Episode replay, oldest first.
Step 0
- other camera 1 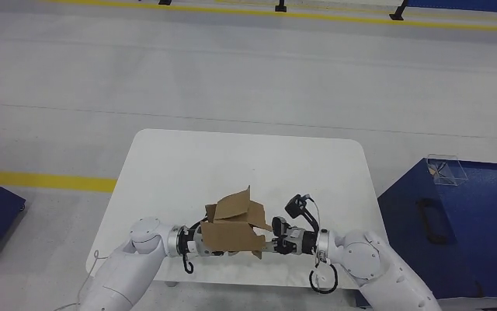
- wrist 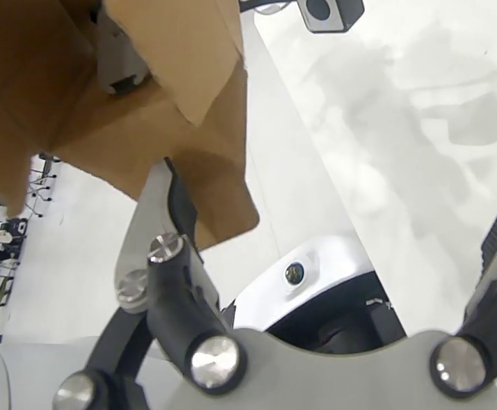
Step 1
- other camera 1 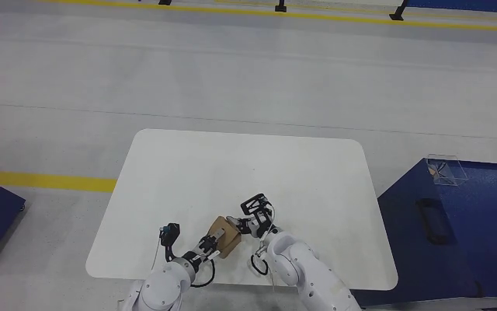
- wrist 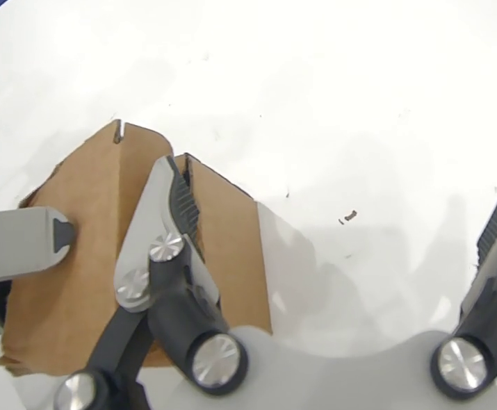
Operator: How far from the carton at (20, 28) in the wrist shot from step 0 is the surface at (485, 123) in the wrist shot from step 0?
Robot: Approx. 11 inches.
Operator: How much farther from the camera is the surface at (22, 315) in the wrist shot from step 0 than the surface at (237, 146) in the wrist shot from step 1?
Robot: 172 inches.
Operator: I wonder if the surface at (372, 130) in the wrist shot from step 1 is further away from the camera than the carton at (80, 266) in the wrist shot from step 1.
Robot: Yes.
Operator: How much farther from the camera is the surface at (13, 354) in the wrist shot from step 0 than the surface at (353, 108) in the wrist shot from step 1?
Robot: 7 inches.
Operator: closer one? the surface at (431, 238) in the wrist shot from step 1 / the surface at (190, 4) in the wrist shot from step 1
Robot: The surface at (431, 238) in the wrist shot from step 1.
